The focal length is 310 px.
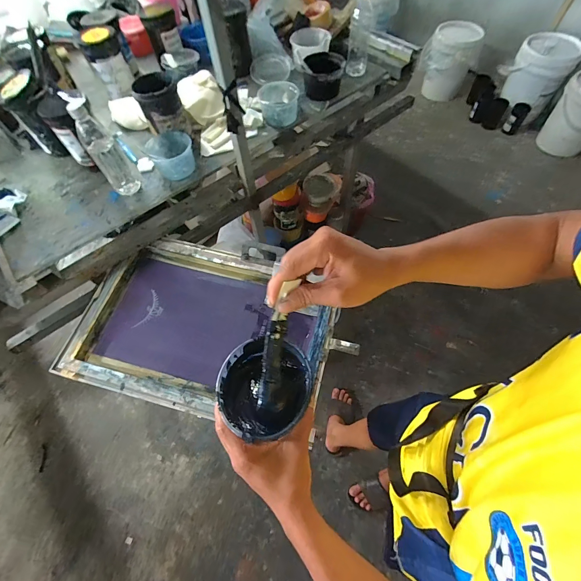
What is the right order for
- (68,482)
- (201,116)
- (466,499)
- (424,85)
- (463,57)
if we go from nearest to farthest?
1. (466,499)
2. (201,116)
3. (68,482)
4. (463,57)
5. (424,85)

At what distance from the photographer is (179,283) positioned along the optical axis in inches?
31.60

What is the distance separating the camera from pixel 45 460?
1269 millimetres

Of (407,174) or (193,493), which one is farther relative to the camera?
(407,174)

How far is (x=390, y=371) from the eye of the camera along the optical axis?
54.54 inches

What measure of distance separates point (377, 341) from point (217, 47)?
1.24 meters

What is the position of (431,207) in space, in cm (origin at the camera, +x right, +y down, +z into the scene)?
(87.1, -51.3, 189.0)

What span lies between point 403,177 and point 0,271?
1895mm

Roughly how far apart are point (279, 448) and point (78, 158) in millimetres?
893

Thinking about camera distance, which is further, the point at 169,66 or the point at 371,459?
the point at 371,459

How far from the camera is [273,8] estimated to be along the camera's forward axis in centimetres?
105.4

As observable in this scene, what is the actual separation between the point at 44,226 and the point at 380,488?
1345 mm

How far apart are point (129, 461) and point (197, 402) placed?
35.33 inches

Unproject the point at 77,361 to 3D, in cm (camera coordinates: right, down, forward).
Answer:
(-48.1, 16.1, 69.2)

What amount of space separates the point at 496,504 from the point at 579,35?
2459 mm

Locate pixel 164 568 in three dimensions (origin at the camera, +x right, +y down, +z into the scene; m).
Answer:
(-0.453, 0.997, 1.100)

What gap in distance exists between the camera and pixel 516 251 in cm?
34.0

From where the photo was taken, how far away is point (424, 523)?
44.4 cm

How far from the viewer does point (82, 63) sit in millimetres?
1155

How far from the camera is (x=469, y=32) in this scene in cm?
180.3

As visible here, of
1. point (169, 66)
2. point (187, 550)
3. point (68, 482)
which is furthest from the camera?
point (68, 482)

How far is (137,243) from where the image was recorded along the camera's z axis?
0.80m

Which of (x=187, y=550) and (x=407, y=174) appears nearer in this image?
(x=187, y=550)
